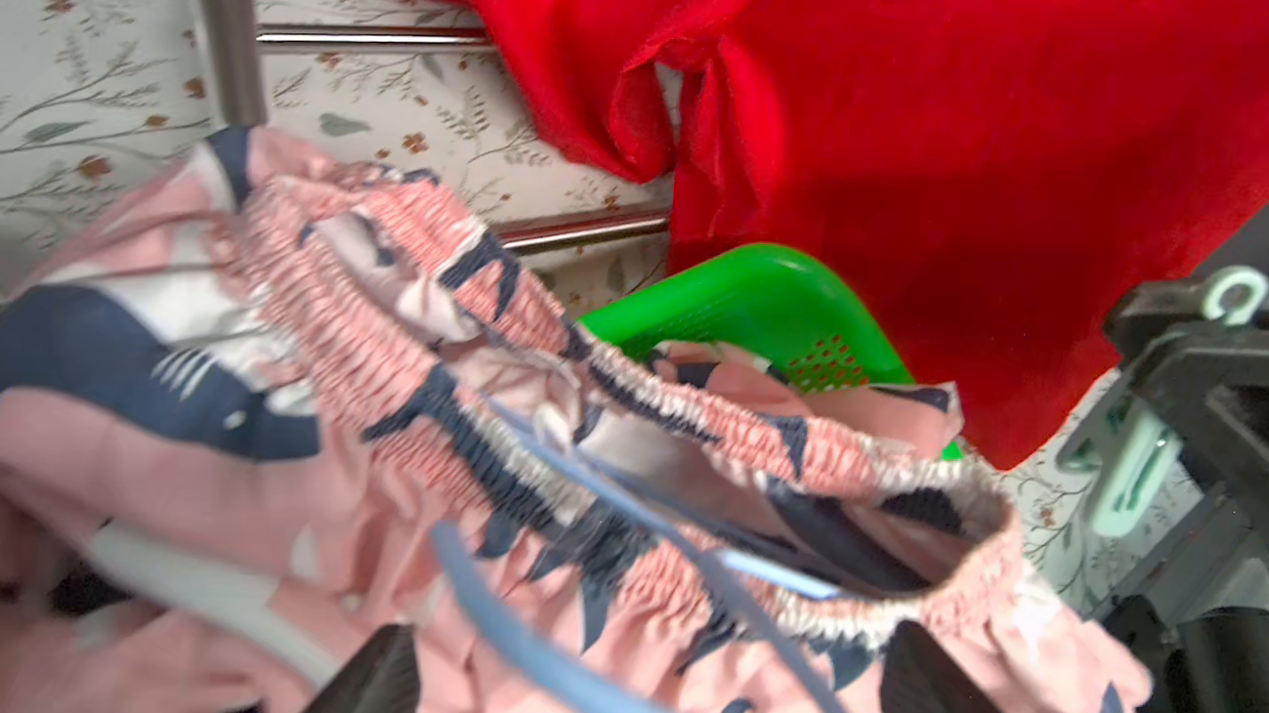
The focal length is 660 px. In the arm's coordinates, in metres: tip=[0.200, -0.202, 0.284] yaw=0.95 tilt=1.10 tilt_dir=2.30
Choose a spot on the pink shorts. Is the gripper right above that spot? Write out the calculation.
Pink shorts: pixel (198, 410)
Where the gripper would land: (503, 697)
Gap right in the image: about -0.086 m
Gap up in the image: about 0.058 m
Image right, in the arm's axes = (cos(yaw), sin(yaw)) = (cos(0.95), sin(0.95)) = (0.582, 0.813)
Image up, in the arm's axes = (-sin(yaw), cos(yaw)) = (-0.813, 0.582)
Move = gap right * image right + gap up * image up = -0.086 * (0.582, 0.813) + 0.058 * (-0.813, 0.582) = (-0.097, -0.036) m
Goal = tip + move = (0.200, -0.202) + (-0.097, -0.036) = (0.103, -0.238) m
Length of the move = sqrt((-0.097)^2 + (-0.036)^2) = 0.103 m
Lined up (within 0.02 m)? 0.103 >= 0.02, so no
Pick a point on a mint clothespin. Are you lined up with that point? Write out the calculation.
Mint clothespin: pixel (1136, 464)
Where the gripper would land: (503, 697)
Gap right in the image: about 0.143 m
Gap up in the image: about 0.047 m
Image right, in the arm's axes = (cos(yaw), sin(yaw)) = (cos(0.95), sin(0.95)) = (0.582, 0.813)
Image up, in the arm's axes = (-sin(yaw), cos(yaw)) = (-0.813, 0.582)
Move = gap right * image right + gap up * image up = 0.143 * (0.582, 0.813) + 0.047 * (-0.813, 0.582) = (0.045, 0.144) m
Goal = tip + move = (0.200, -0.202) + (0.045, 0.144) = (0.245, -0.058) m
Length of the move = sqrt(0.045^2 + 0.144^2) = 0.151 m
Lined up (within 0.02 m)? 0.151 >= 0.02, so no
